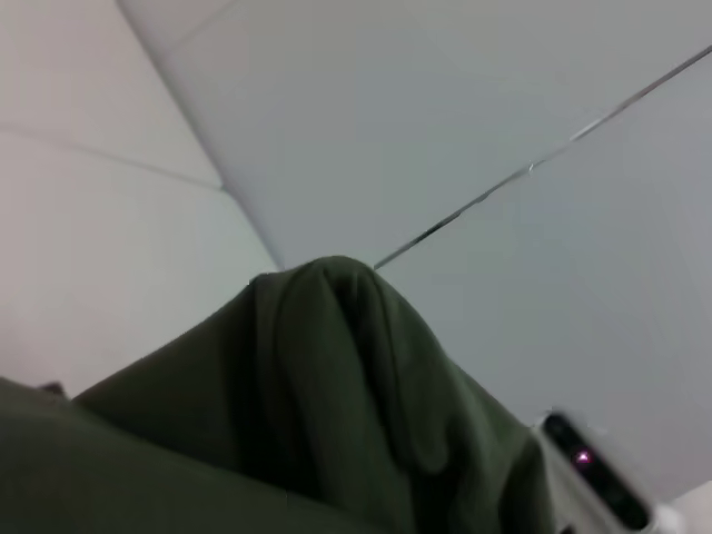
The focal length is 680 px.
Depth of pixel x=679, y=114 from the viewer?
28 inches

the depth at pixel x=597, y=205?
29 inches

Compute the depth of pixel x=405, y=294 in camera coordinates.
31 inches

